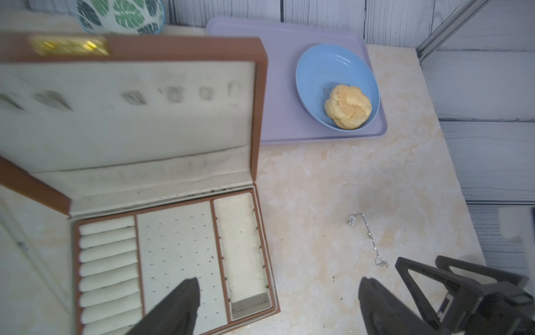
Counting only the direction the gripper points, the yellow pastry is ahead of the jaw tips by 33.2 cm.
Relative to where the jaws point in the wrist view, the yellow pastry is 3.7 cm up.
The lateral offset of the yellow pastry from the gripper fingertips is 15.0 cm to the right.
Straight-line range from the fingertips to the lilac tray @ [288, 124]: 32.0 cm.
